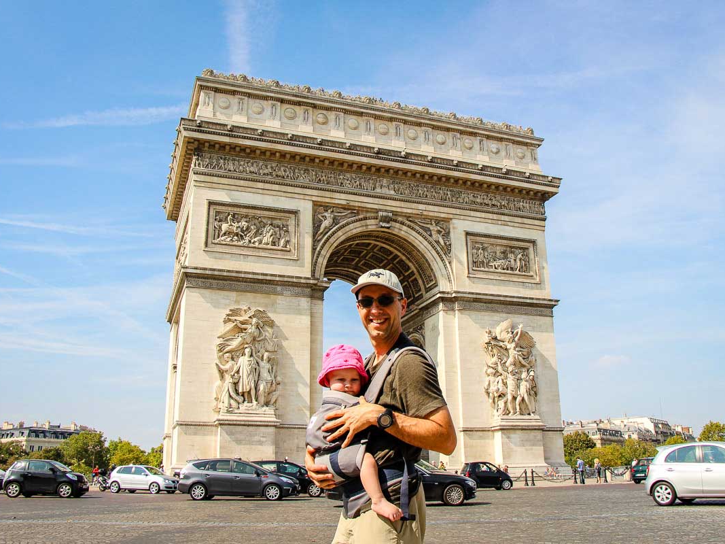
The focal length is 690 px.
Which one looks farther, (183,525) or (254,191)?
(254,191)

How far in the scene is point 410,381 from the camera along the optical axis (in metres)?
3.07

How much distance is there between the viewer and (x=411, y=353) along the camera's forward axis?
3.15 meters

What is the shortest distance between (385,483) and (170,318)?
28.3 m

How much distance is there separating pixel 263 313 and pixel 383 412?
21.6 meters

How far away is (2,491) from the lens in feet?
79.0

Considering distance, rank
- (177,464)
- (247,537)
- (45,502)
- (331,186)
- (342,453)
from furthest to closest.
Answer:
(331,186) → (177,464) → (45,502) → (247,537) → (342,453)

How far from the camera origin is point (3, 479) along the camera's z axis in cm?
2288

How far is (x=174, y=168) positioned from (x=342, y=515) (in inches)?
1059

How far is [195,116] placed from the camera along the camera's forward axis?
2701 cm

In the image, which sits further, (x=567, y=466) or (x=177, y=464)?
(x=567, y=466)

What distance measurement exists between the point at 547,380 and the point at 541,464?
334 cm

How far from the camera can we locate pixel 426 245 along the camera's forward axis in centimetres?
2774

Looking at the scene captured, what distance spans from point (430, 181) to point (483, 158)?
302 cm

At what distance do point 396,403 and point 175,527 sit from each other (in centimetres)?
921

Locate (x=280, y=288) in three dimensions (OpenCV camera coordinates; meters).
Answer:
(-2.91, 0.59, 24.89)

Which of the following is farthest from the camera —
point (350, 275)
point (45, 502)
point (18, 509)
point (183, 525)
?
point (350, 275)

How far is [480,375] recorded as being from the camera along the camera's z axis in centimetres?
2671

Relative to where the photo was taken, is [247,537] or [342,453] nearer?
[342,453]

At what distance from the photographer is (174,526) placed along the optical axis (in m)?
11.2

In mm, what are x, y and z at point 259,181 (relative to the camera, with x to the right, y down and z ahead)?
(-3815, -3355, 25754)

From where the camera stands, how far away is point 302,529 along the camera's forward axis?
10.6m

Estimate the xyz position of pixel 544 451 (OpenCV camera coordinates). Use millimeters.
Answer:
(7105, 6983, 26957)
